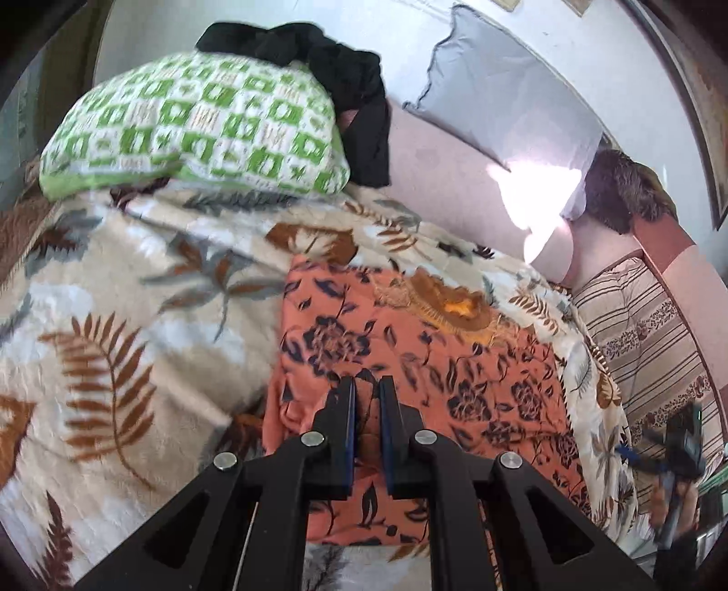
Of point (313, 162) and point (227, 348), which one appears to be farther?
point (313, 162)

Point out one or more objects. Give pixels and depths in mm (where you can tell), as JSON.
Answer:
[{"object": "grey pillow", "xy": [505, 82]}, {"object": "gold embroidered neckline", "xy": [455, 305], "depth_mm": 410}, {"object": "green-and-white checked pillow", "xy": [196, 127], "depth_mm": 239}, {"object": "black garment", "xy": [346, 68]}, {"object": "leaf-patterned blanket", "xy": [137, 318], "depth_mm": 204}]

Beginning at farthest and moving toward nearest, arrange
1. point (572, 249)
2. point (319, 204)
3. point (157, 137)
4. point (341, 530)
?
point (572, 249) > point (319, 204) > point (157, 137) > point (341, 530)

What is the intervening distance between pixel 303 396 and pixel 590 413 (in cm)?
60.1

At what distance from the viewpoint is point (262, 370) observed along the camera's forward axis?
0.783ft

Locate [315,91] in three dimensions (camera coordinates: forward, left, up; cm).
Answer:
(32.8, 7.4, 34.4)

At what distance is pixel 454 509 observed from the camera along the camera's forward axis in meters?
0.048

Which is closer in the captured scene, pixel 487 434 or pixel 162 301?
pixel 162 301

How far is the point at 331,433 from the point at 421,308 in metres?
0.313

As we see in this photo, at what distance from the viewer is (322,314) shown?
28.4 centimetres

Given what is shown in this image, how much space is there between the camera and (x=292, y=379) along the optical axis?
0.226 meters

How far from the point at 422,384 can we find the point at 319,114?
372 mm

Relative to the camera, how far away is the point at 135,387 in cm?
17.0

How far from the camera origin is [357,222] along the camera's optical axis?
44.4cm

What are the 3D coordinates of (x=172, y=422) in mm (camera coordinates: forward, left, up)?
(169, 149, -85)

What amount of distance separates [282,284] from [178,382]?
16.4 centimetres

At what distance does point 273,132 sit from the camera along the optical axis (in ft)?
0.940

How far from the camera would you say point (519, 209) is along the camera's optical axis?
56.0 cm
